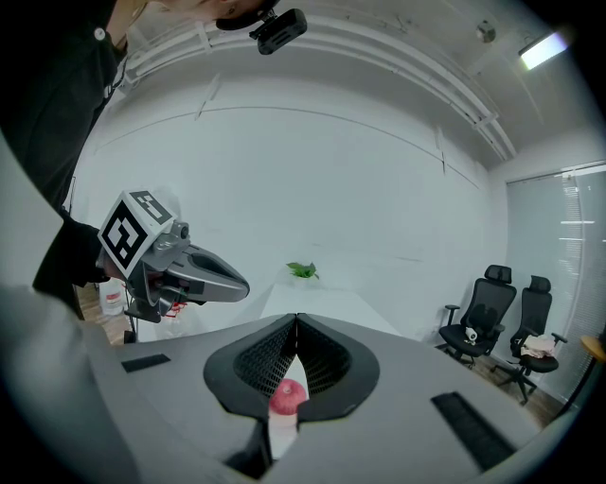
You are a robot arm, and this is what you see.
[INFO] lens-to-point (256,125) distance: 92 cm
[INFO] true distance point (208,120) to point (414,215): 197 cm
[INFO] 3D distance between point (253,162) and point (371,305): 146 cm
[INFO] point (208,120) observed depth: 89 cm
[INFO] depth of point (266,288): 100 cm
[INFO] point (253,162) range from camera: 94 cm
